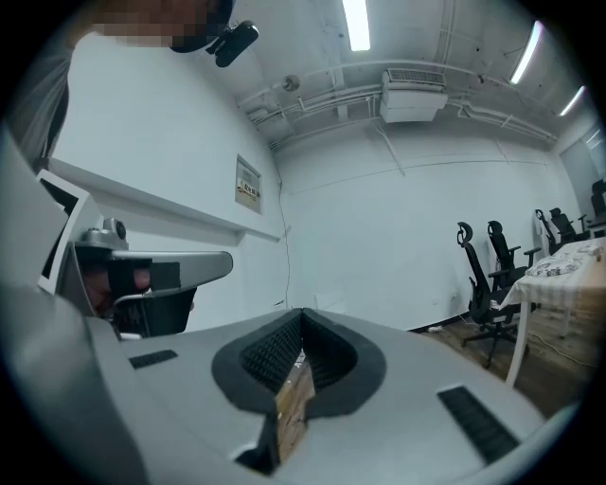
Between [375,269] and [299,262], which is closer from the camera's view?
[375,269]

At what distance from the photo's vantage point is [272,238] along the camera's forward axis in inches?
65.34

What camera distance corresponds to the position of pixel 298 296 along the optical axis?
5.653ft

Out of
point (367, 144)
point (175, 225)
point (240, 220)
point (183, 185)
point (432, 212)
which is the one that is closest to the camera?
point (183, 185)

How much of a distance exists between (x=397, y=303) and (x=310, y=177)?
1.898 meters

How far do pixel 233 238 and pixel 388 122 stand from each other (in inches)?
93.95

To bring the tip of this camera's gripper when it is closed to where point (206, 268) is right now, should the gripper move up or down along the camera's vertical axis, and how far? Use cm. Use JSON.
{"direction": "up", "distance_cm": 2.9}

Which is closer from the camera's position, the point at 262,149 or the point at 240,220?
the point at 240,220

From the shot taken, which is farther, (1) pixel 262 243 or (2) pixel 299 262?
(2) pixel 299 262

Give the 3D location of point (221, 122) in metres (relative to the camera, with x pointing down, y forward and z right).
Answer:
(-1.058, 0.947, -0.717)

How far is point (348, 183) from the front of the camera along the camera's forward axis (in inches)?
65.90

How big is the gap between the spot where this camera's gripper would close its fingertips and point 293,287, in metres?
1.738

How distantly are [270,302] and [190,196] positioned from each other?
3.832 ft

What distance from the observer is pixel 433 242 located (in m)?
1.294

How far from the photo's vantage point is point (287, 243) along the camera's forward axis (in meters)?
1.850

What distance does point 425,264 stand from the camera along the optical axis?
1.301 metres

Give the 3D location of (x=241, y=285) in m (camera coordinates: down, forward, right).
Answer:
(0.382, 1.172, -0.527)

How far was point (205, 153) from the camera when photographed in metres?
0.808

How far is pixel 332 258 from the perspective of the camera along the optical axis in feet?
5.400

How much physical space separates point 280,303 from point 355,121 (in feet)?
8.452

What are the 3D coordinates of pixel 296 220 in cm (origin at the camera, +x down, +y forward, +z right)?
(-28.4, 184.3, -6.9)

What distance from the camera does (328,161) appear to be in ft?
5.864

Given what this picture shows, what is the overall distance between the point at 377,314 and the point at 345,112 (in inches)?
104.50

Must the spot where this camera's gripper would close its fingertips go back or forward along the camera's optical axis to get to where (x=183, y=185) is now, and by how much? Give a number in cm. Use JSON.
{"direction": "forward", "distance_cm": 53.9}

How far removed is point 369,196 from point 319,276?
1130 millimetres

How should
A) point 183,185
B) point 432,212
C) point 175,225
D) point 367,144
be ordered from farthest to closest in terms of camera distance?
1. point 367,144
2. point 432,212
3. point 175,225
4. point 183,185

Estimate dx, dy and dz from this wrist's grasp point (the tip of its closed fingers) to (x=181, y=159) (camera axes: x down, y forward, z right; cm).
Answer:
(-54.1, 51.9, -70.7)
